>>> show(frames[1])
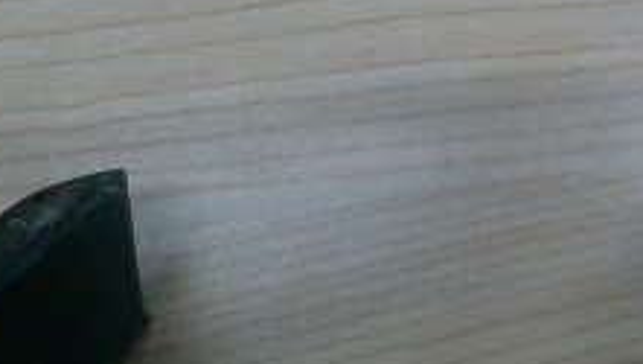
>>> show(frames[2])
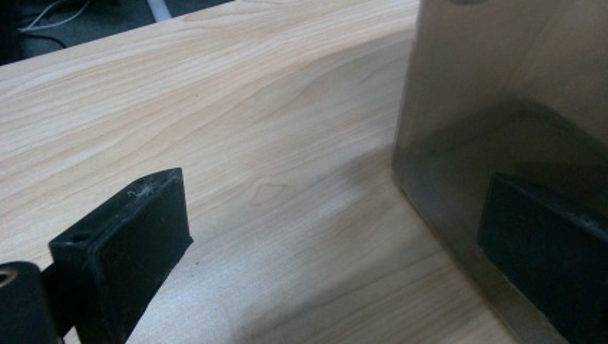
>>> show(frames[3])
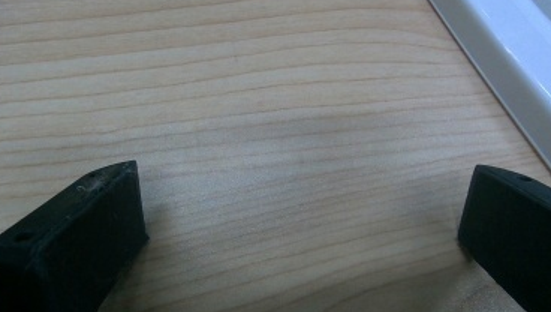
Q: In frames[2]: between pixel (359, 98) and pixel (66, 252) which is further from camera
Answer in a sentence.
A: When pixel (359, 98) and pixel (66, 252) are compared by camera distance, the farther is pixel (359, 98).
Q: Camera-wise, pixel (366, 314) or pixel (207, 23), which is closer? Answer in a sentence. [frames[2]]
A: Looking at pixel (366, 314) and pixel (207, 23), the camera sits closer to pixel (366, 314).
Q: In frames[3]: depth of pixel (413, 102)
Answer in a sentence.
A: Pixel (413, 102) is at a depth of 11.7 cm.
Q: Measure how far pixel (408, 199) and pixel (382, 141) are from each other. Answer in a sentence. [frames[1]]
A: Taking depth into account, pixel (408, 199) and pixel (382, 141) are 1.2 cm apart.
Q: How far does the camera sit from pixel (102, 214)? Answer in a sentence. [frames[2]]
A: The camera sees pixel (102, 214) at a depth of 6.5 cm.
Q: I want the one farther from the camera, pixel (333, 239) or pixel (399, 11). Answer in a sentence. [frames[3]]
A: Of pixel (333, 239) and pixel (399, 11), the one sitting further away is pixel (399, 11).
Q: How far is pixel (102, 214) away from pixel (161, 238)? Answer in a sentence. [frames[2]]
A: In the real scene, pixel (102, 214) and pixel (161, 238) are separated by 1.5 cm, point to point.
